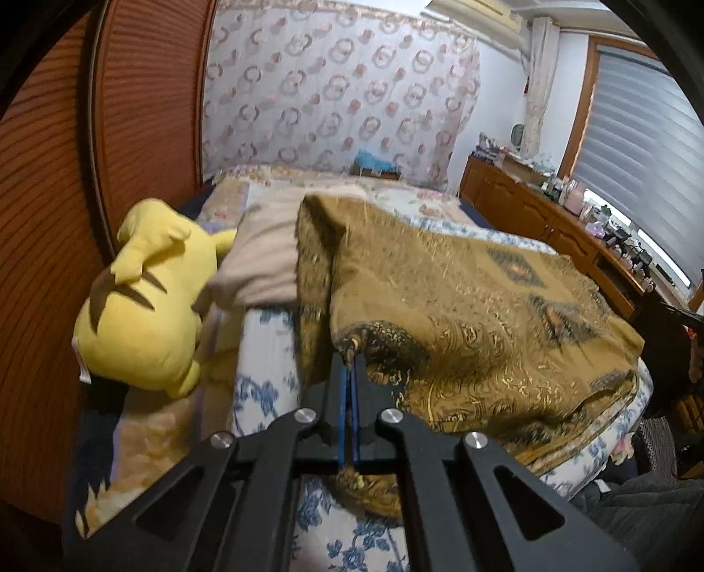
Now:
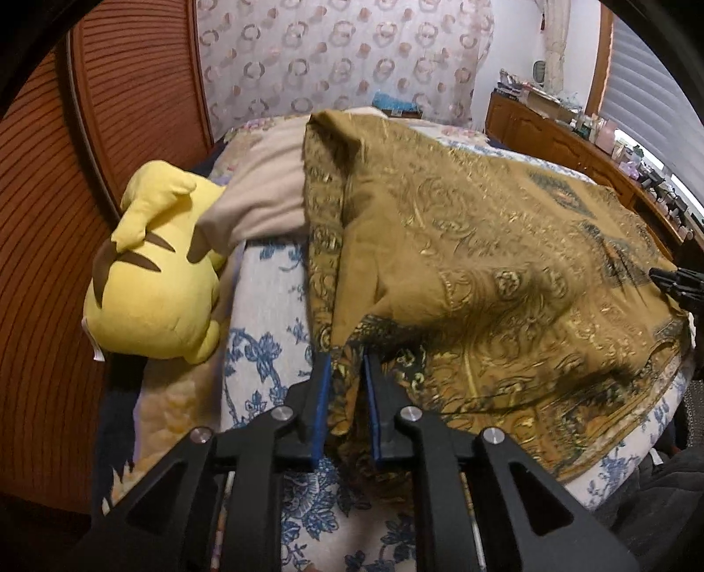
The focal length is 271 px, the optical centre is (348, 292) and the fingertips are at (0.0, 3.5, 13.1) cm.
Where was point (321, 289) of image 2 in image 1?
[309, 352]
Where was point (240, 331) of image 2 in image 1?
[247, 378]
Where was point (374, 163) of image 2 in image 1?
[356, 245]
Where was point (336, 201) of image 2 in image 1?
[322, 280]
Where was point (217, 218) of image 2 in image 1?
[225, 283]
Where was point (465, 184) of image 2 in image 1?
[428, 265]
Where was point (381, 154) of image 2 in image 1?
[362, 237]
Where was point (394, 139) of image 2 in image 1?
[372, 223]
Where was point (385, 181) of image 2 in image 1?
[363, 261]
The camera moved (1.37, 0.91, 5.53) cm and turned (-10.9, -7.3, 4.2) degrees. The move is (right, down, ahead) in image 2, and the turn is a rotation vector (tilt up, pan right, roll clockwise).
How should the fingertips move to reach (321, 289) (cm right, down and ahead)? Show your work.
Match in image 1: (309, 352)
Lens distortion: small
With the camera's turn undone = (309, 352) rotated by (10.9, 7.3, -4.2) degrees = (347, 301)
Disparity in x = 347 - 321 = 26 px
Pixels from centre = 347 - 348 = -1 px
Depth = (focal length · move right - pixels from centre · move ahead) / disparity = (271 · 1.37 - (-1) · 5.53) / 26 = (371.27 - (-5.53)) / 26 = 376.8 / 26 = 14.5 cm
Right of the camera = (x - centre x) · depth / focal length = (321 - 348) · 14.5 / 271 = -1.4 cm
Down from the camera = (y - centre y) · depth / focal length = (289 - 292) · 14.5 / 271 = -0.2 cm
Offset = (right, down, depth) - fingertips = (-1.4, -0.2, 14.5) - (0.0, 3.5, 13.1) = (-1.4, -3.7, 1.4) cm
Would the fingertips close on that exact spot? no
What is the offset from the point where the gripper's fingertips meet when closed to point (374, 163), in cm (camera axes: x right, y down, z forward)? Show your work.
Match in image 1: (356, 245)
Lens distortion: too large to triangulate
Depth ≈ 18.8 cm
Right of the camera ≈ 2.0 cm
Down from the camera ≈ -9.8 cm
Offset = (right, down, depth) - fingertips = (2.0, -9.8, 18.8) - (0.0, 3.5, 13.1) = (2.0, -13.3, 5.7) cm
Would the fingertips close on that exact spot? no
